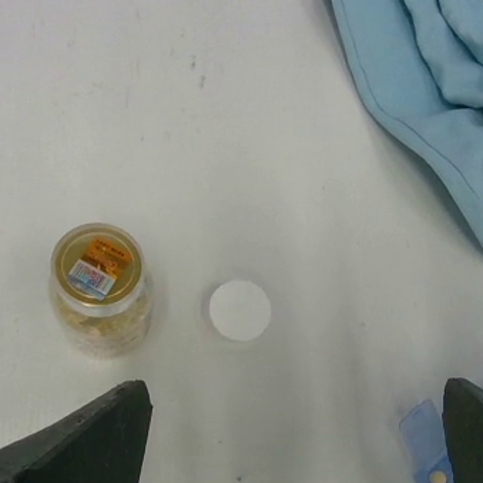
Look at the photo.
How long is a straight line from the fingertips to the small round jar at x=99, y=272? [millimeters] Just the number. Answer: 131
